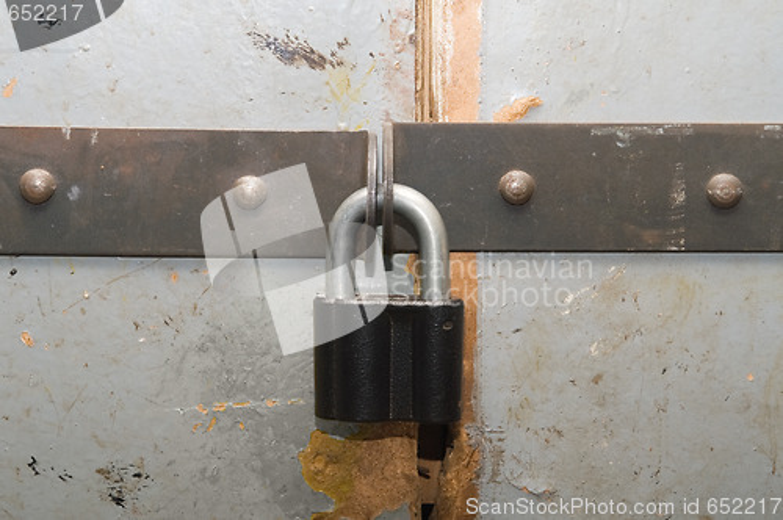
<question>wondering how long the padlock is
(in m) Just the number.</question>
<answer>0.095</answer>
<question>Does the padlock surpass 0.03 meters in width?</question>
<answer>Yes</answer>
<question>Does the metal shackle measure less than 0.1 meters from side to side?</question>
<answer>Yes</answer>
